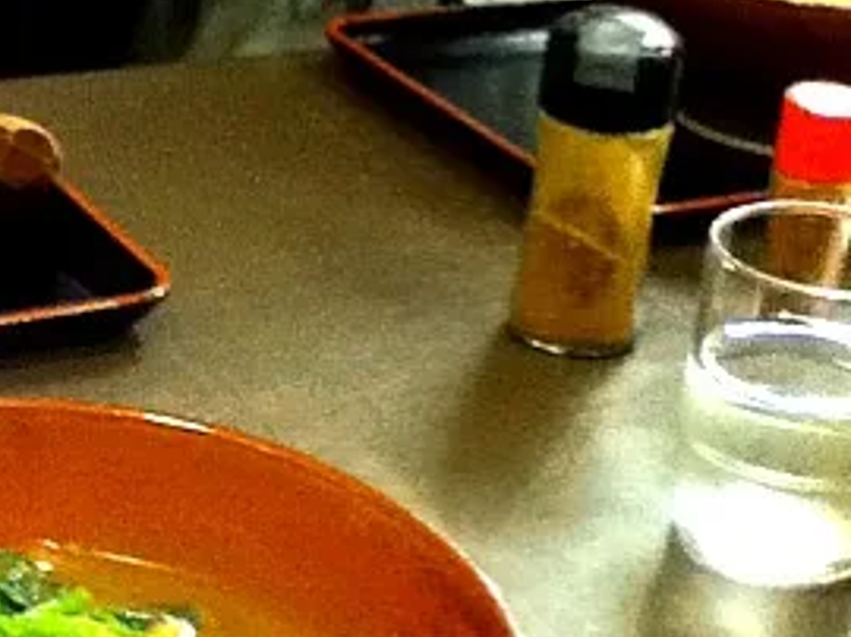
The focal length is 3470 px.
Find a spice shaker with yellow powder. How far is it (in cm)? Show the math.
Position in the image: (594, 181)
Edges: (568, 354), (622, 11)
Size in pixels = √((622 - 568)² + (354 - 11)²) = 347 px
True size ≈ 9.9 cm
Depth = focal length × true size / size in pixels = 3470 × 9.9 / 347 = 99.0 cm
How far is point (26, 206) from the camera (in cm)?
103.8
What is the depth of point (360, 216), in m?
1.103
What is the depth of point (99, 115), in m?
1.171
